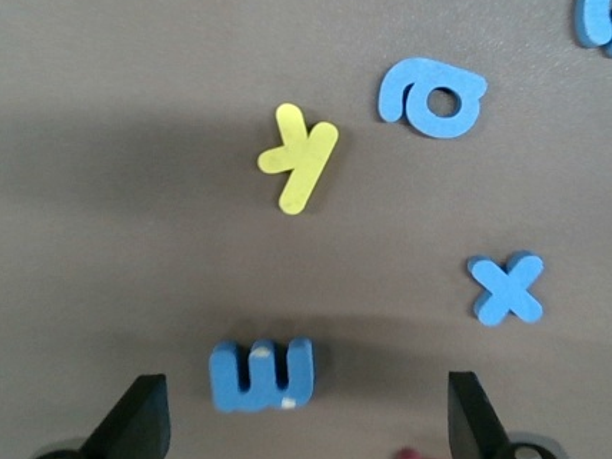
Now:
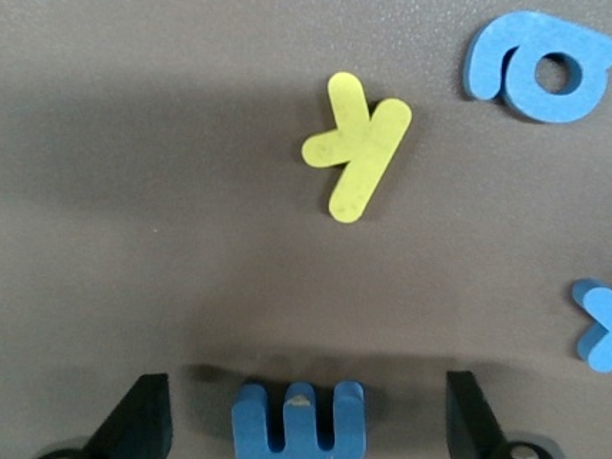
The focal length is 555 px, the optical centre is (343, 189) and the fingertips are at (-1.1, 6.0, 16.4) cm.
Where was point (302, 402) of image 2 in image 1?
[264, 354]
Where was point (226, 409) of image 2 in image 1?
[205, 362]
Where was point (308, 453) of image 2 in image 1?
[268, 394]
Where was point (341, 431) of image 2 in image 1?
[294, 376]
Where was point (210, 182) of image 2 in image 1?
[192, 186]
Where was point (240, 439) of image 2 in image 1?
[216, 385]
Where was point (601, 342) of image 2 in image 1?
[487, 302]
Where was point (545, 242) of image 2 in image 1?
[444, 227]
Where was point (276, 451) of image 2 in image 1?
[244, 393]
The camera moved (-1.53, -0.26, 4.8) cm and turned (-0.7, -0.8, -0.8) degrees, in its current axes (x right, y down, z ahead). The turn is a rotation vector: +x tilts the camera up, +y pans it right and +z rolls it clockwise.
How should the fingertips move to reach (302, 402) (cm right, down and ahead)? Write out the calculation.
In image 1: (264, 354)
Lens distortion: small
Without the rotation = (264, 354) rotated by (0.7, 0.8, 0.8) degrees = (270, 345)
Shift in y = 345 - 402 = -57 px
Pixels from centre = 345 - 189 = 156 px
Depth = (focal length * move down - pixels from centre * move ahead) / shift = (555 * (-0.26) - 156 * 4.8) / (-57) = (-144.3 - 748.8) / (-57) = -893.1 / (-57) = 15.7 cm
Right of the camera = (x - centre x) * depth / focal length = (302 - 343) * 15.7 / 555 = -1.2 cm
Down from the camera = (y - centre y) * depth / focal length = (402 - 189) * 15.7 / 555 = 6.0 cm
From the fingertips = (right, down, depth) - fingertips = (-1.2, 6.0, 15.7) - (-1.1, 6.0, 16.4) = (-0.1, 0.0, -0.7) cm
Between the fingers? yes
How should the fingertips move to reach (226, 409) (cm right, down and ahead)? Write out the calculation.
In image 1: (205, 362)
Lens distortion: small
Without the rotation = (205, 362) rotated by (0.7, 0.8, 0.8) degrees = (211, 352)
Shift in y = 352 - 409 = -57 px
Pixels from centre = 352 - 189 = 163 px
Depth = (focal length * move down - pixels from centre * move ahead) / shift = (555 * (-0.26) - 163 * 4.8) / (-57) = (-144.3 - 782.4) / (-57) = -926.7 / (-57) = 16.3 cm
Right of the camera = (x - centre x) * depth / focal length = (226 - 343) * 16.3 / 555 = -3.4 cm
Down from the camera = (y - centre y) * depth / focal length = (409 - 189) * 16.3 / 555 = 6.5 cm
From the fingertips = (right, down, depth) - fingertips = (-3.4, 6.5, 16.3) - (-1.1, 6.0, 16.4) = (-2.3, 0.5, -0.1) cm
Between the fingers? maybe
